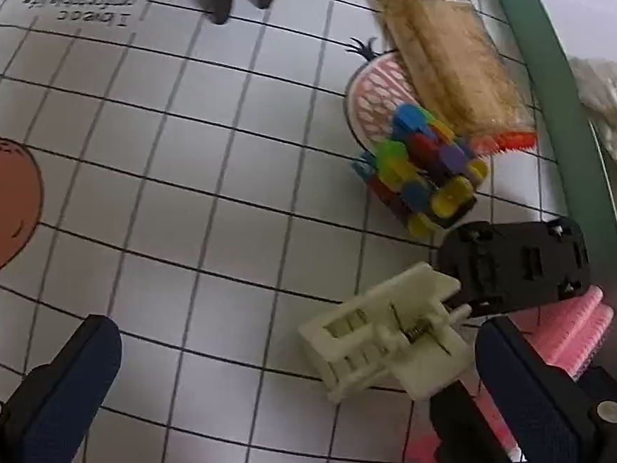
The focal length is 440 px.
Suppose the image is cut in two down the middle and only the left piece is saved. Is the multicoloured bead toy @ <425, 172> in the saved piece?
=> no
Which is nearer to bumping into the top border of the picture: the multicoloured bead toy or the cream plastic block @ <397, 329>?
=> the multicoloured bead toy
